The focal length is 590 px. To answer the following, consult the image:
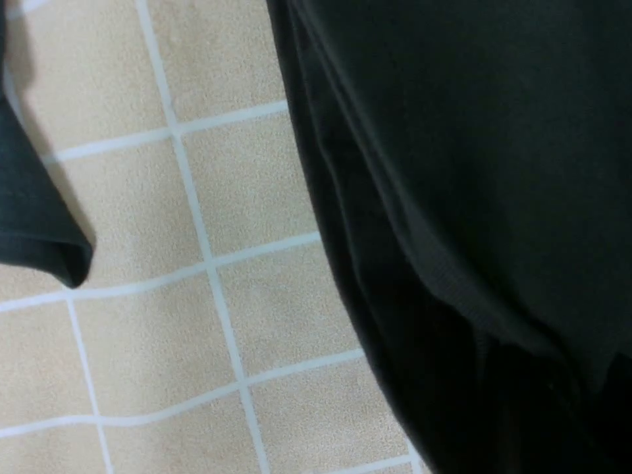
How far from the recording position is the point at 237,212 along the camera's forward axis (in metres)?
0.171

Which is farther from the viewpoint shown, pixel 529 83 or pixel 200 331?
pixel 200 331

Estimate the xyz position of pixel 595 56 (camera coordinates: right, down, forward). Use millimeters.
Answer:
(72, -46, 153)

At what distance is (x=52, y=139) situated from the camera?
0.163m

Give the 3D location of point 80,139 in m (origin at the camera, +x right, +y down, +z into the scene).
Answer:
(-0.064, -0.026, 0.163)

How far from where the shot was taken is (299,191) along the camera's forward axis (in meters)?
0.170

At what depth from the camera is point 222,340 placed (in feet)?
0.588

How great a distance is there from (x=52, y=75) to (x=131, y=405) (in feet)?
0.321

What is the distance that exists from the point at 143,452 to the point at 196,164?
9.2cm

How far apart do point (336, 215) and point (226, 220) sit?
1.26 inches

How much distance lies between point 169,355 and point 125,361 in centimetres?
1.3

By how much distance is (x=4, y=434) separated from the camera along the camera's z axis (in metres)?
0.183

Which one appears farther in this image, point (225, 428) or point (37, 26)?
point (225, 428)

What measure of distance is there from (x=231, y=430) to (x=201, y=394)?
0.015 metres

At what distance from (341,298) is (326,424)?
0.043 meters

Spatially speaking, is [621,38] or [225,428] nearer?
[621,38]

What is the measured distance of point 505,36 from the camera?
0.148m

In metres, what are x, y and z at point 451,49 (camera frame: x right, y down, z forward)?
(0.034, -0.047, 0.149)

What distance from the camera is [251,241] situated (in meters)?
0.173

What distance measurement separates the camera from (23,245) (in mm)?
160

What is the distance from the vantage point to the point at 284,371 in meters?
0.182
